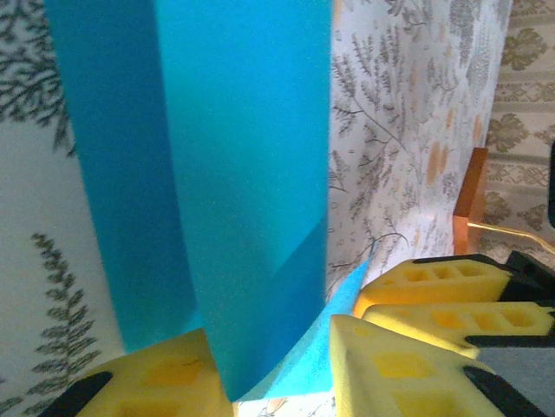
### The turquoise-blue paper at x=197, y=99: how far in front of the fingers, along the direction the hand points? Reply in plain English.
15 mm forward.

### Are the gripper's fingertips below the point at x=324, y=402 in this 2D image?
No.

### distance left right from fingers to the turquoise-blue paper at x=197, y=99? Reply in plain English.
Estimate: 22 mm left.

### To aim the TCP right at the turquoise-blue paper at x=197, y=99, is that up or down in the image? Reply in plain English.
It's up.

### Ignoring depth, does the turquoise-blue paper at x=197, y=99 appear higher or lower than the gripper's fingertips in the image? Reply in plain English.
In the image, the turquoise-blue paper at x=197, y=99 appears higher than the gripper's fingertips.

